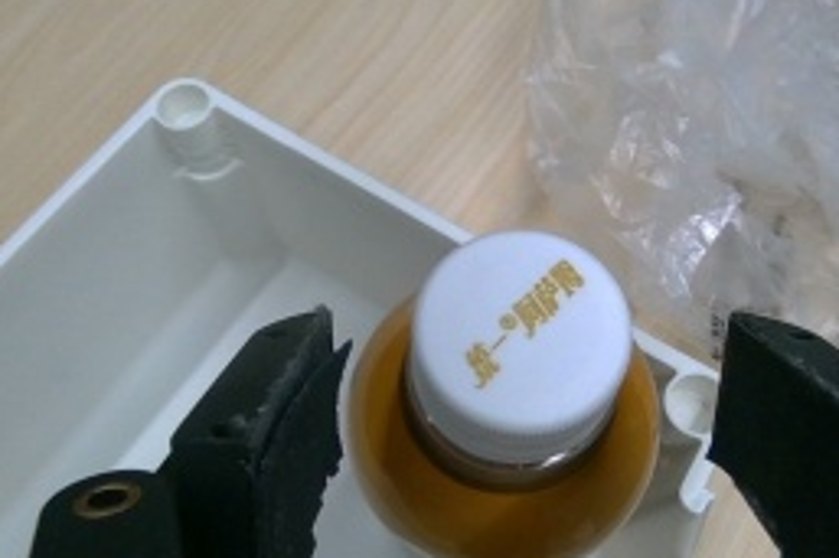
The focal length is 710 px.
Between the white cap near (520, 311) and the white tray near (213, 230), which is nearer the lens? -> the white cap
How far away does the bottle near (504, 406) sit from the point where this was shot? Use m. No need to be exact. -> roughly 0.09 m
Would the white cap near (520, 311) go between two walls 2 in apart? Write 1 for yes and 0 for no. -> 1
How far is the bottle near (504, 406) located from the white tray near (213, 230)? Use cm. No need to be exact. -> roughly 20 cm
